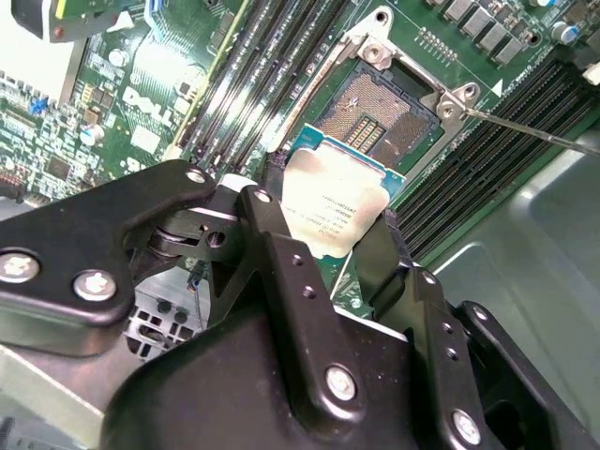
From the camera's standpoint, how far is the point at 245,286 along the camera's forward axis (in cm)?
9.0

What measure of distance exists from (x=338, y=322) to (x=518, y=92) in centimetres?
16.2

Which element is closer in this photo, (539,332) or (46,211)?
(46,211)

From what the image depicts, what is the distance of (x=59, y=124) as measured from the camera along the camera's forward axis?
19.6 cm

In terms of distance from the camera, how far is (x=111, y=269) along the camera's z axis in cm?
6.5

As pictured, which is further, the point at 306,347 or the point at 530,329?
the point at 530,329

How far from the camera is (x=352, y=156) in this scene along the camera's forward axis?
139mm

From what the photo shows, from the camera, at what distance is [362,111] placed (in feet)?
0.601

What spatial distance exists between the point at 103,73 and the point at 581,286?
0.784ft

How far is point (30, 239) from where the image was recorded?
2.45 inches

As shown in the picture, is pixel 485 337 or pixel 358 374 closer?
pixel 358 374

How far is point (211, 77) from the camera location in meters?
0.177

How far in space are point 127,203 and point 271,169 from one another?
2.36 inches

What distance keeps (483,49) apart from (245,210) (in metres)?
0.139

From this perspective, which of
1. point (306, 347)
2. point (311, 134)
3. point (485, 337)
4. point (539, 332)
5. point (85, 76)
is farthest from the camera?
point (85, 76)

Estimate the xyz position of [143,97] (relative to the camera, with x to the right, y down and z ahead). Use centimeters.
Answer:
(-7.8, -6.3, 18.6)

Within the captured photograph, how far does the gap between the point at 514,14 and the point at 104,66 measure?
189mm

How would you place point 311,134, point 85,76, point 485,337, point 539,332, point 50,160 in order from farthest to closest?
point 50,160 > point 85,76 > point 539,332 > point 311,134 > point 485,337

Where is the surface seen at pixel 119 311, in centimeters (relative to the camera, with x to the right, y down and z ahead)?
(-2.9, 1.4, 6.0)

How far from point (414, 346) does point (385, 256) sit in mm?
50

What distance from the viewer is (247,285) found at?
90mm

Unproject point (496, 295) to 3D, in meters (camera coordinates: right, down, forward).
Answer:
(0.101, 0.037, 0.189)

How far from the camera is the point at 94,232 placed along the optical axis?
0.070 metres
